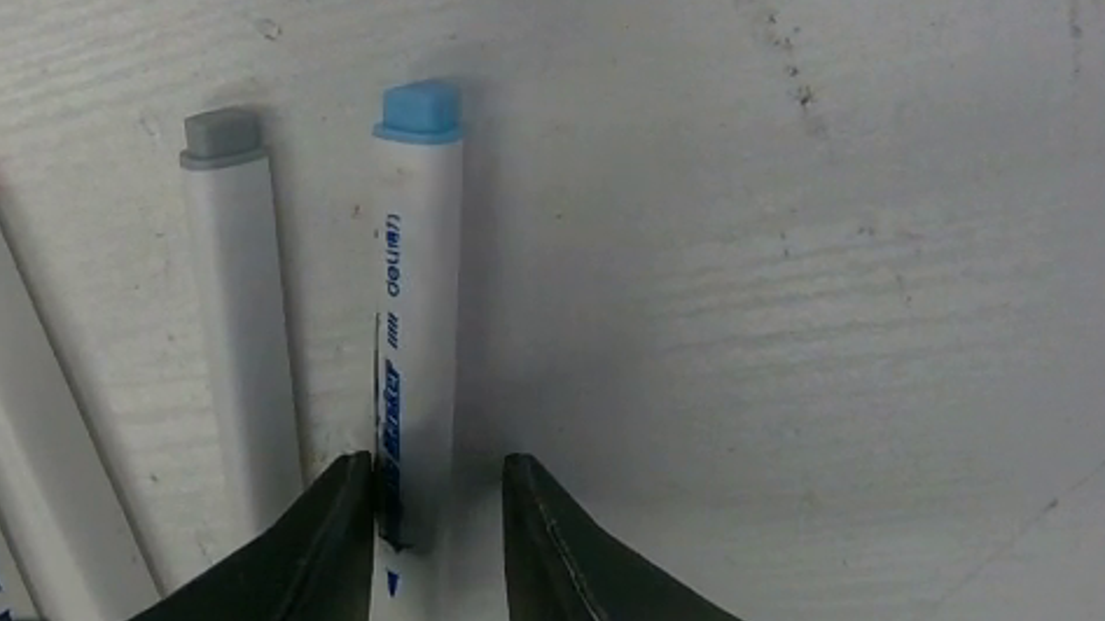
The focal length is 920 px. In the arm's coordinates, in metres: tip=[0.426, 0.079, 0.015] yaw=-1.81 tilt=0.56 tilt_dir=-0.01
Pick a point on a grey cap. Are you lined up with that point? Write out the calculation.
Grey cap: at (225, 138)
Where the gripper would land: (435, 428)
Gap right in the image ≈ -0.029 m
Gap up in the image ≈ 0.047 m
Image right, in the arm's axes = (cos(yaw), sin(yaw)) = (cos(-1.81), sin(-1.81)) = (-0.237, -0.972)
Image up, in the arm's axes = (-sin(yaw), cos(yaw)) = (0.972, -0.237)
Move = gap right × image right + gap up × image up = -0.029 × (-0.237, -0.972) + 0.047 × (0.972, -0.237) = (0.053, 0.017) m
New position = tip + move = (0.426, 0.079) + (0.053, 0.017) = (0.479, 0.096) m
Distance to move = √(0.053² + 0.017²) = 0.056 m
Lined up (within 0.02 m)? 0.056 ≥ 0.02, so no
